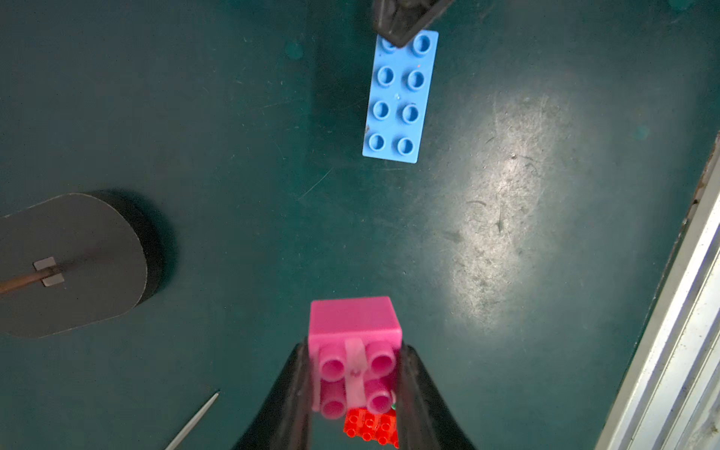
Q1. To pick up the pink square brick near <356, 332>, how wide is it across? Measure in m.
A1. approximately 0.03 m

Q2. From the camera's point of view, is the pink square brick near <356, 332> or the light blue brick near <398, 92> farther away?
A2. the light blue brick

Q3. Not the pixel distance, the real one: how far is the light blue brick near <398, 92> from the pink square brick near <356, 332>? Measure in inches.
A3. approximately 5 in

